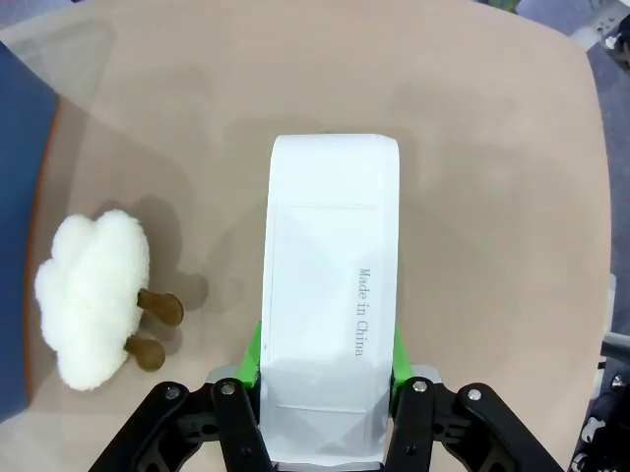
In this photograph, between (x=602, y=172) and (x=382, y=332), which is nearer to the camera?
(x=382, y=332)

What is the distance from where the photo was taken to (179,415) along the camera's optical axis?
0.300 feet

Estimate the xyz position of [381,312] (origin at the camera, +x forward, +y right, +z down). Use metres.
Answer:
(0.120, 0.023, 0.024)

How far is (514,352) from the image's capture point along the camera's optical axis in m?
0.19

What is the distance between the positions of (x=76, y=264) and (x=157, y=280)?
5.2 cm

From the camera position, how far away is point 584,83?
199 mm

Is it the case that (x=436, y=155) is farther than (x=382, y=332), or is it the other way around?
(x=436, y=155)

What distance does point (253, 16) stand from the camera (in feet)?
0.68

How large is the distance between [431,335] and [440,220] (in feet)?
0.22

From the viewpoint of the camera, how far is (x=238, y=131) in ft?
0.66

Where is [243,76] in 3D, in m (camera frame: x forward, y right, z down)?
(0.205, -0.045, -0.105)

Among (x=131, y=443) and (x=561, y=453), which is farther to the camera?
(x=561, y=453)

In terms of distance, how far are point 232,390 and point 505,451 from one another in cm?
8.1

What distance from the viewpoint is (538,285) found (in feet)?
0.63

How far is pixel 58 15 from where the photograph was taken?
0.22 m

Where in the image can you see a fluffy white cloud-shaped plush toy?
(94, 296)

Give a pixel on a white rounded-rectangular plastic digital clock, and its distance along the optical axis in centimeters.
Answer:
(330, 296), 12.3 centimeters

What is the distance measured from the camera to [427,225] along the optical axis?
0.20m

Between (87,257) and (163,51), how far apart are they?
5.88 inches
